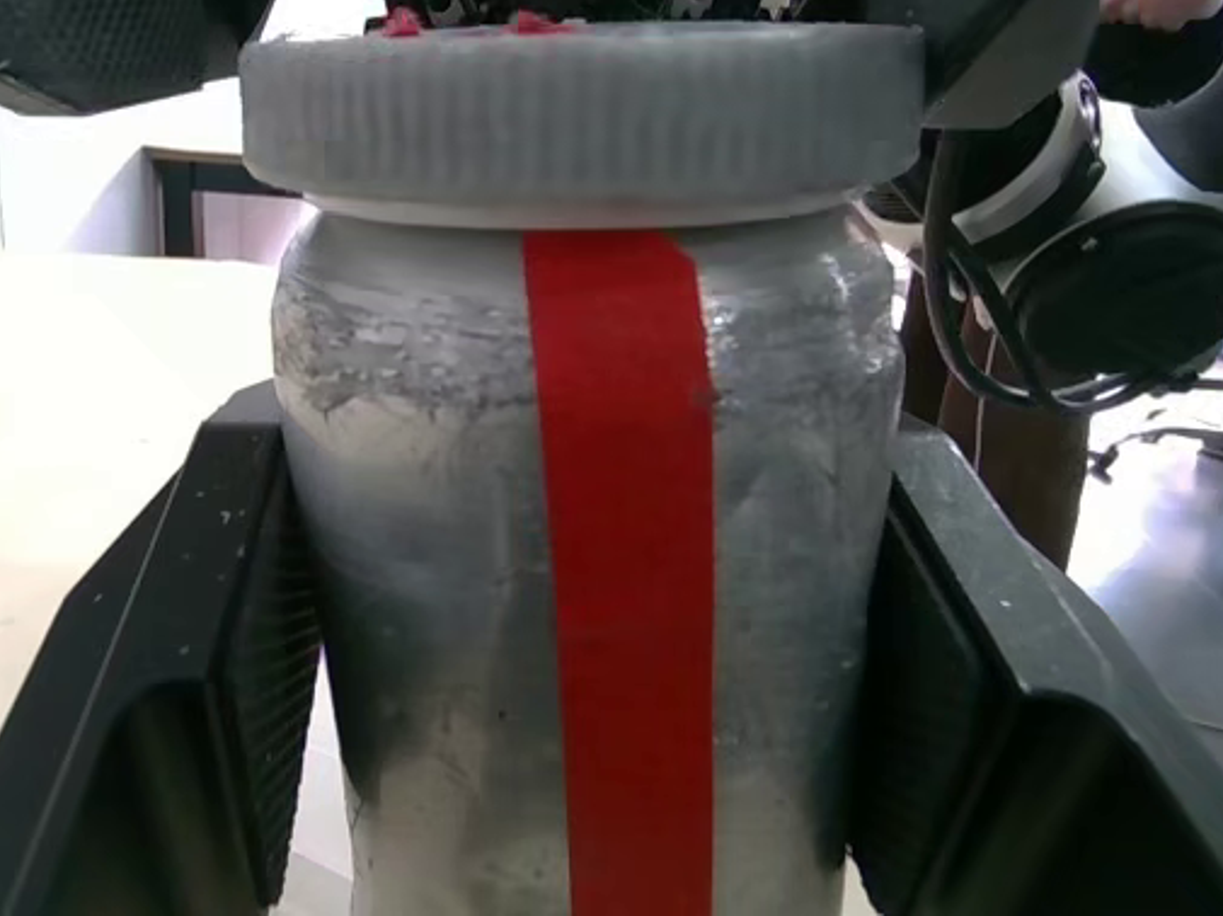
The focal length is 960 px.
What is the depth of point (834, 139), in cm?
5.9
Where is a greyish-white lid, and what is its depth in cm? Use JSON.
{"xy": [659, 122], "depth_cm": 5.5}
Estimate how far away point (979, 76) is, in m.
0.06
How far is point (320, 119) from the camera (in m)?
0.06
